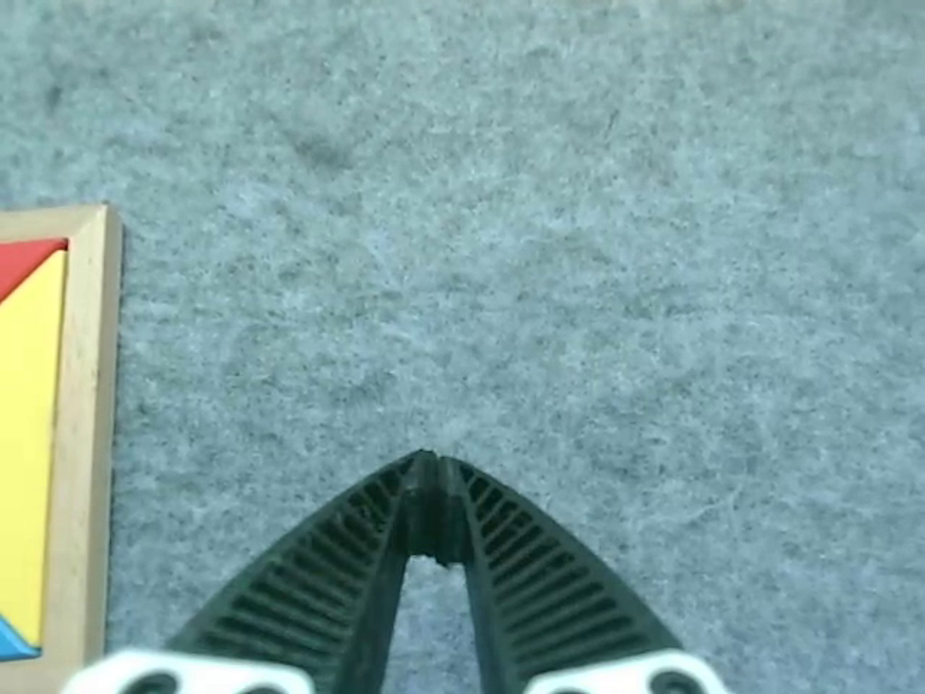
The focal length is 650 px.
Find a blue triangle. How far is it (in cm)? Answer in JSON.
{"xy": [15, 649], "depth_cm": 14.0}
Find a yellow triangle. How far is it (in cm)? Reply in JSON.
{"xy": [31, 311], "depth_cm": 16.1}
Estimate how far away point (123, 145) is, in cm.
18.5
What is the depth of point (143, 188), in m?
0.181
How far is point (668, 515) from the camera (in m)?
0.155
